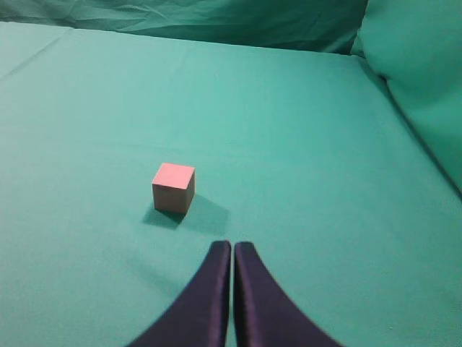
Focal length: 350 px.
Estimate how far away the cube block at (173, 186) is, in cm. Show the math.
True size ≈ 4.2 cm
Edges: (170, 211), (176, 165)
Apparent size = √((176 − 170)² + (211 − 165)²) = 46 px
Depth = focal length × true size / apparent size = 350 × 4.2 / 46 = 32.0 cm
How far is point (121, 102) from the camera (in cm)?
47.0
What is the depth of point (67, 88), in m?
0.491
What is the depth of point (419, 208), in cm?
33.6
